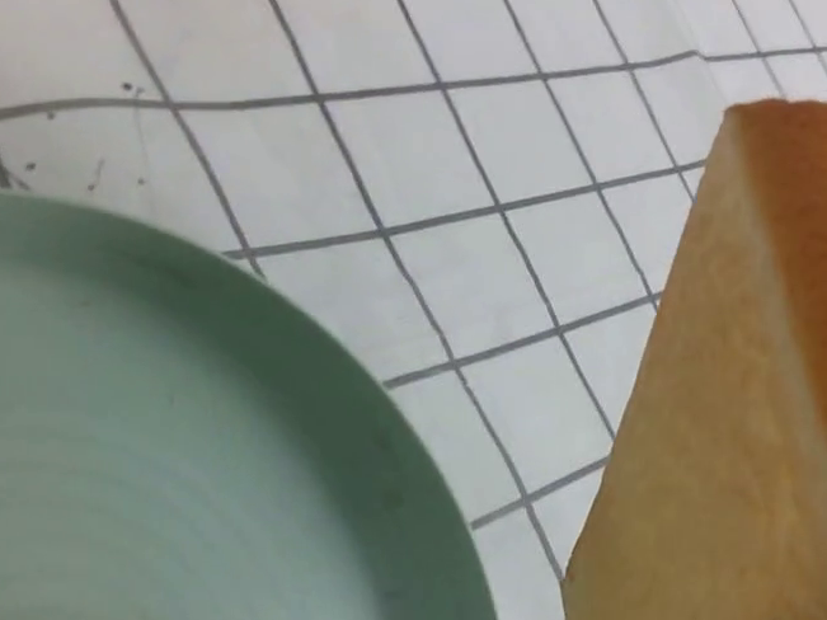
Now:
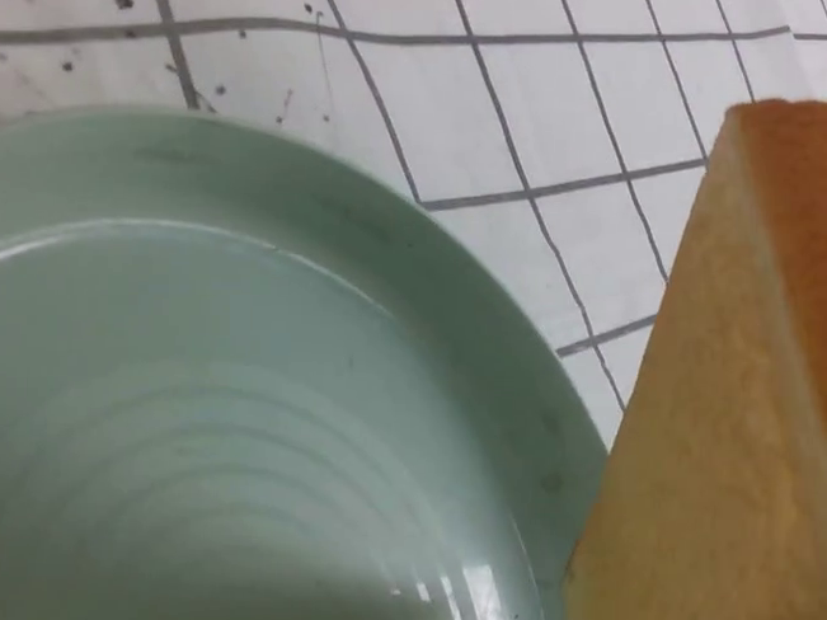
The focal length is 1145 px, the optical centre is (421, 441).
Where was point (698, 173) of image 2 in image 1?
[588, 197]
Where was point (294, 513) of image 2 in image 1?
[100, 541]
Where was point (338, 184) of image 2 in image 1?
[132, 239]
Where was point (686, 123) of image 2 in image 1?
[572, 153]
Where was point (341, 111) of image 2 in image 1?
[158, 173]
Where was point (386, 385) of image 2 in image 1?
[207, 419]
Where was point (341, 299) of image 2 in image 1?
[155, 343]
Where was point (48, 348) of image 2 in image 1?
out of view
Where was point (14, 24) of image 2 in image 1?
out of view
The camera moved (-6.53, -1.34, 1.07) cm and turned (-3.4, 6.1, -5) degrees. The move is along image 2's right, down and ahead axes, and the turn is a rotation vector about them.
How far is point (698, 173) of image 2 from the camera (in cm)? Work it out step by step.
In image 1: (588, 197)
Lens distortion: small
With the camera's turn undone = (588, 197) rotated by (3.4, -6.1, 5) degrees = (490, 138)
Shift in x = 490 - 698 = -208 px
Pixels from centre = 490 - 421 = 69 px
Depth = (focal length * move right - pixels from centre * move ahead) / shift = (1145 * (-6.53) - 69 * 1.07) / (-208) = (-7476.85 - 73.83) / (-208) = -7550.68 / (-208) = 36.3 cm
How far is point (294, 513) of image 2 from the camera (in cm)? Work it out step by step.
In image 1: (100, 541)
Lens distortion: small
With the camera's turn undone = (100, 541) rotated by (3.4, -6.1, 5) degrees = (-40, 441)
Shift in x = -40 - 294 = -334 px
Pixels from centre = -40 - 421 = -461 px
Depth = (focal length * move right - pixels from centre * move ahead) / shift = (1145 * (-6.53) - (-461) * 1.07) / (-334) = (-7476.85 - (-493.27)) / (-334) = -6983.58 / (-334) = 20.9 cm
